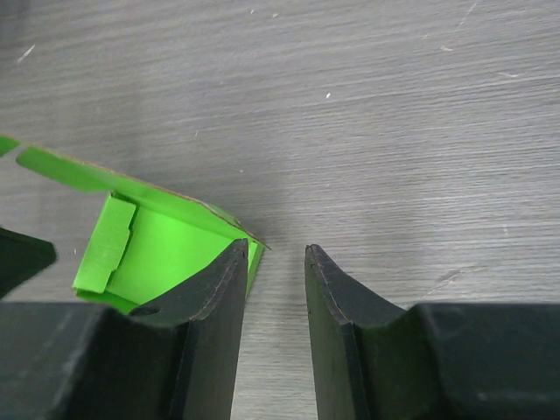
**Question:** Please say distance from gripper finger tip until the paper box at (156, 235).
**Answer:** around 0.161 m

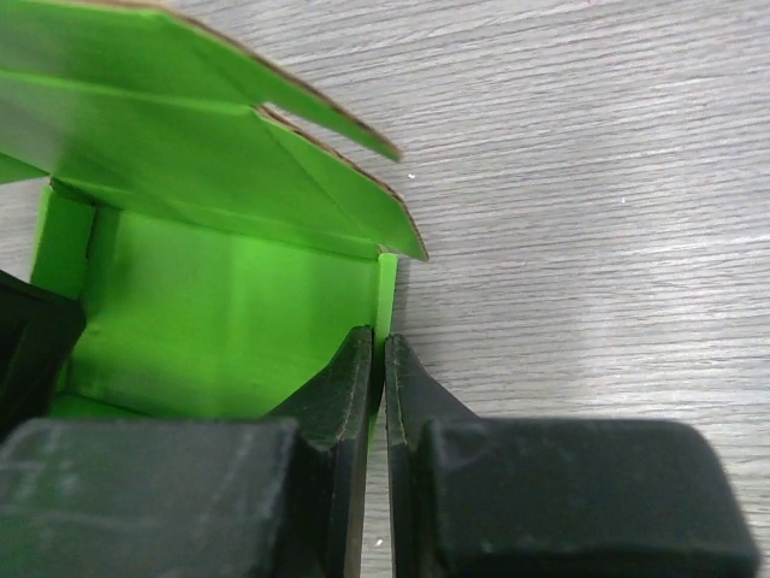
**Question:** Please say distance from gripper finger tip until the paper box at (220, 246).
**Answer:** around 0.071 m

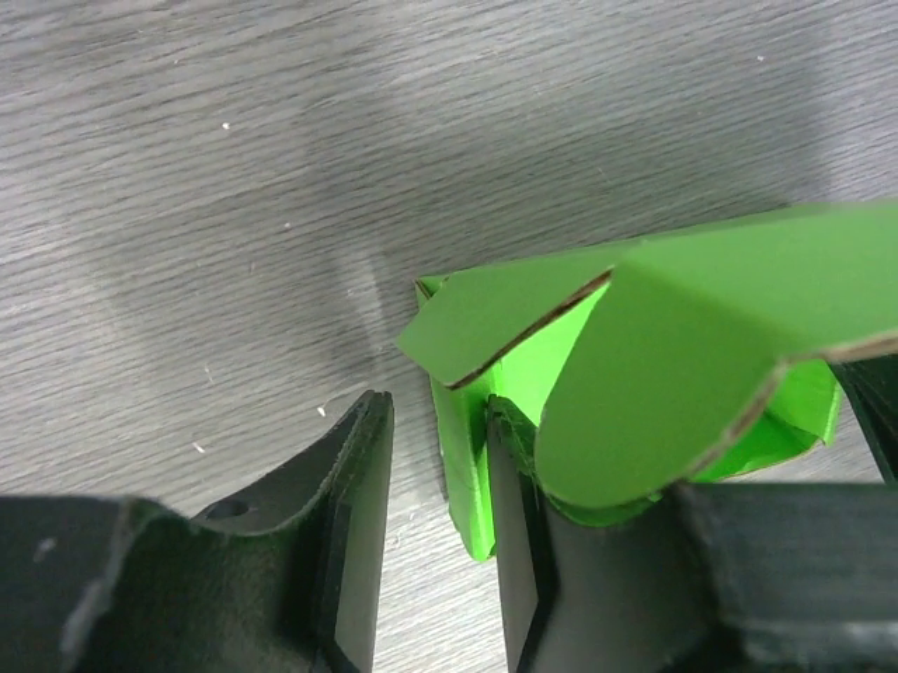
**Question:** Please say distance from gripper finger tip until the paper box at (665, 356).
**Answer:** around 0.088 m

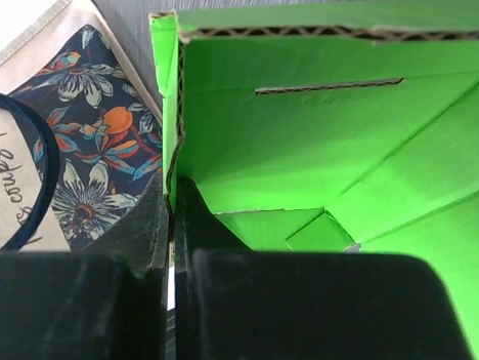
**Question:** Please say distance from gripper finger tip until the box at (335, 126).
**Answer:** around 0.061 m

